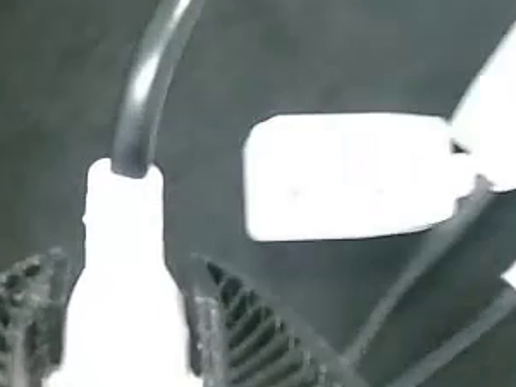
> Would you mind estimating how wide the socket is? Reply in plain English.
My estimate is 1.2in.
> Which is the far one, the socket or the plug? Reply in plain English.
The more distant is the socket.
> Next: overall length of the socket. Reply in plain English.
Estimated 2.2in.
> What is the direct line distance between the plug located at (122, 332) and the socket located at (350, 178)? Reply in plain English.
That's roughly 3.5in.
